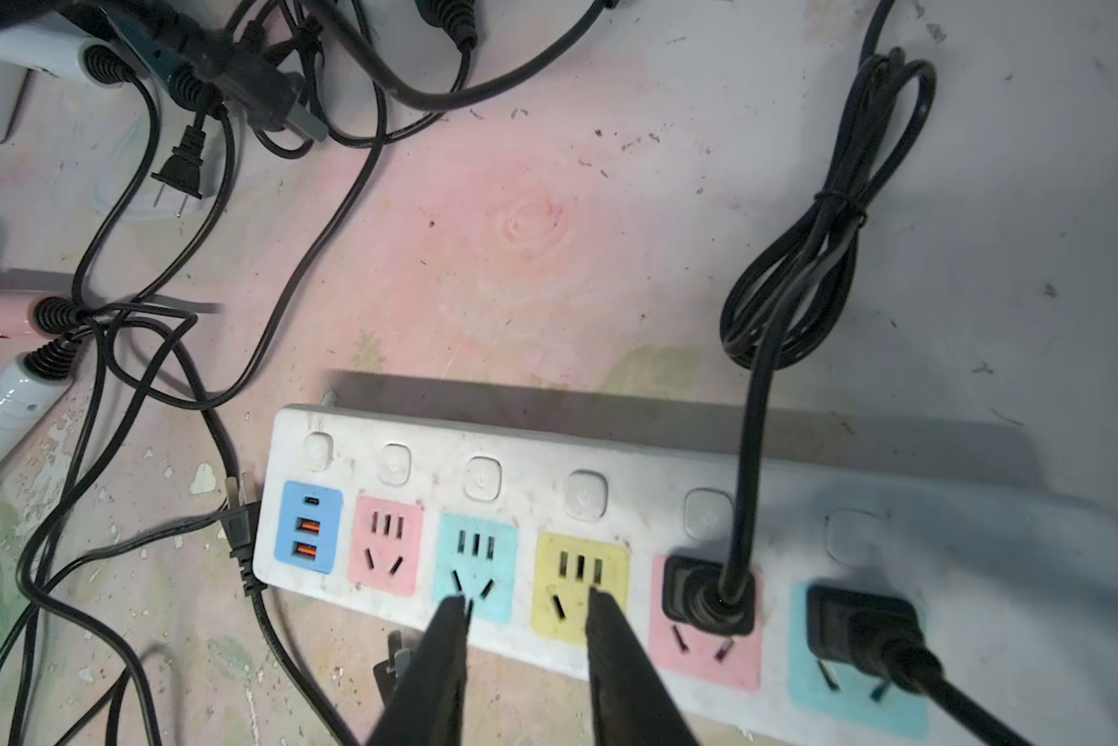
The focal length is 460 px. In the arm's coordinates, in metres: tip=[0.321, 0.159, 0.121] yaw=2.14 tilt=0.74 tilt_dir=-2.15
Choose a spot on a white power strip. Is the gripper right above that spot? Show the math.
White power strip: pixel (401, 504)
Going straight down, the gripper lands at: (591, 544)
Gap right in the picture ≈ -0.081 m
Gap up in the picture ≈ 0.009 m
Picture right, in the arm's axes = (cos(yaw), sin(yaw)) = (cos(2.14), sin(2.14)) = (-0.539, 0.842)
Picture up, in the arm's axes = (-sin(yaw), cos(yaw)) = (-0.842, -0.539)
Move = gap right × picture right + gap up × picture up = -0.081 × (-0.539, 0.842) + 0.009 × (-0.842, -0.539) = (0.036, -0.073) m
New position = tip + move = (0.321, 0.159) + (0.036, -0.073) = (0.357, 0.086) m
Distance to move = √(0.036² + (-0.073)²) = 0.081 m
Lined up (within 0.02 m)? 0.081 ≥ 0.02, so no
